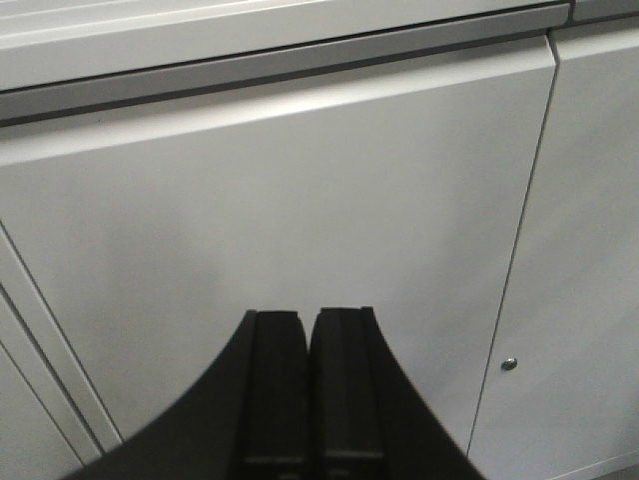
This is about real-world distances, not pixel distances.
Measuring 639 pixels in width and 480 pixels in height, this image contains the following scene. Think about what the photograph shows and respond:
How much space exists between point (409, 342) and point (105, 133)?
37.8 centimetres

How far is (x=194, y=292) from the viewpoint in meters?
0.428

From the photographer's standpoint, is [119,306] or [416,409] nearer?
[416,409]

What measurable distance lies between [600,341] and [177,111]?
0.598 m

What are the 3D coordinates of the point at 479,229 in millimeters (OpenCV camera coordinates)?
(160, 11, 465)

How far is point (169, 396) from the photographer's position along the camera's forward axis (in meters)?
0.500

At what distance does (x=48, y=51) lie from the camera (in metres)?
0.282

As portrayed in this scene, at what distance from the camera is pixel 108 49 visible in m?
0.289

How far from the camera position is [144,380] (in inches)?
18.91

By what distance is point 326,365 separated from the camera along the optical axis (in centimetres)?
8.6

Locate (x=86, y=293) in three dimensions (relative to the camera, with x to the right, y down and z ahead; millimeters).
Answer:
(-181, 62, 403)

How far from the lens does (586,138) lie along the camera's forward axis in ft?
1.413

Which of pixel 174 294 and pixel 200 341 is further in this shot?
pixel 200 341

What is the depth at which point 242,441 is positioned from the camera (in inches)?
2.69

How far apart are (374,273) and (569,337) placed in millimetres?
312

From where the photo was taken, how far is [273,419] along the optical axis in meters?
0.075

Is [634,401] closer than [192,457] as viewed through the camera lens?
No

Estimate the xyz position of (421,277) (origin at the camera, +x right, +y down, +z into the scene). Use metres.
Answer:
(0.111, 0.059, 0.485)

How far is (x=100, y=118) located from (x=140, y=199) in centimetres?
6.3

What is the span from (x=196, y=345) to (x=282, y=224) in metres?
0.156

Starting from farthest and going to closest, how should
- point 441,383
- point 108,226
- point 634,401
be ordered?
point 634,401
point 441,383
point 108,226

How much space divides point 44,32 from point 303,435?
0.295 m

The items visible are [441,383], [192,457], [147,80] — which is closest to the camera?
[192,457]
